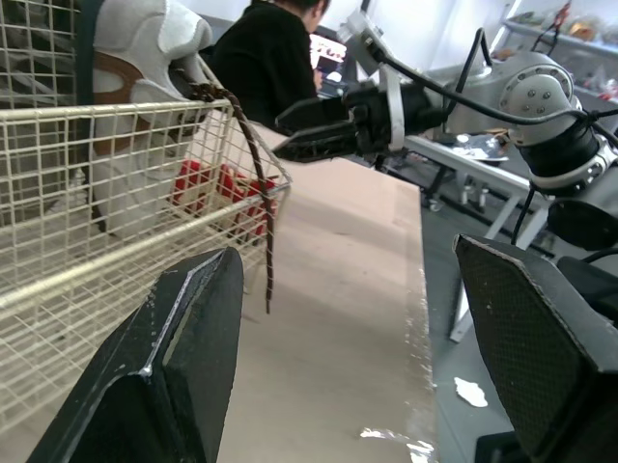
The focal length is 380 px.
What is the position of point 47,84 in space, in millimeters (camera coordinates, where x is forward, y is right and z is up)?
(224, -158, 86)

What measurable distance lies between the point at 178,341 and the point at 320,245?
1.174 feet

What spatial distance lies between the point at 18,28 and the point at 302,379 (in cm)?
26.4

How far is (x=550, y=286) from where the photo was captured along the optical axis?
6.7 cm

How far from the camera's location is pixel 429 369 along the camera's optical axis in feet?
0.98

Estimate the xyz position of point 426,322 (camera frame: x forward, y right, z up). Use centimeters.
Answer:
(35.6, 10.6, -8.7)

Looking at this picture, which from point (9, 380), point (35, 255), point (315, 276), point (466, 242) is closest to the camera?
point (466, 242)

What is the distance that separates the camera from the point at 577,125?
322 mm

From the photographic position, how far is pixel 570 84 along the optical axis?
12.23 inches

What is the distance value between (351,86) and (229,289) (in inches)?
10.80

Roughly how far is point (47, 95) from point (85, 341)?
0.15 meters

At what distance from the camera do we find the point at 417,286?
0.41 meters

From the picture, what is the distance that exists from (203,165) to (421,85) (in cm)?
19.3

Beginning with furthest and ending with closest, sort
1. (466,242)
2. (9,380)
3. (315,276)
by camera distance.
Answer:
(315,276), (9,380), (466,242)

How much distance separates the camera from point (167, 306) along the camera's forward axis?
0.07 metres

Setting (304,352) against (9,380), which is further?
(304,352)

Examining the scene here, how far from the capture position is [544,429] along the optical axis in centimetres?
6.5

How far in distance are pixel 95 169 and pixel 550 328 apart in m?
0.26

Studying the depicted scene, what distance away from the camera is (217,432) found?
0.240 ft

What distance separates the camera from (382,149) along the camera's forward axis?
1.042ft

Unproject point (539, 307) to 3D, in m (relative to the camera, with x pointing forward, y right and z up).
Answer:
(0.065, 0.039, -0.013)

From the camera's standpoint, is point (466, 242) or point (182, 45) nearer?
point (466, 242)

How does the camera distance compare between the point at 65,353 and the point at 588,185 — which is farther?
the point at 588,185
